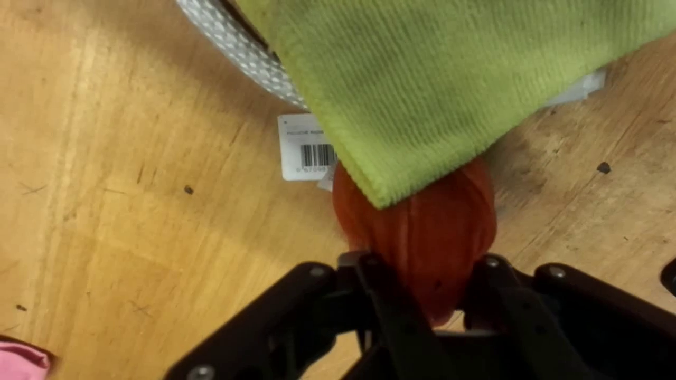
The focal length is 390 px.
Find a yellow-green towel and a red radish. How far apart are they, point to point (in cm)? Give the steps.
Yellow-green towel: at (449, 79), depth ≈ 12.2 cm
Red radish: at (439, 217), depth ≈ 13.1 cm
Difference in the image plane ≈ 4.4 cm
Depth difference = 13.1 - 12.2 = 0.9 cm
Total distance = √(difference in the image plane² + depth difference²) = √(4.4² + 0.9²) = 4.5 cm
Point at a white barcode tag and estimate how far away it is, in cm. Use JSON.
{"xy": [307, 151], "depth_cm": 18.1}
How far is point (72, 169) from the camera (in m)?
0.191
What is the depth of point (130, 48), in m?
0.163
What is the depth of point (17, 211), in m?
0.204
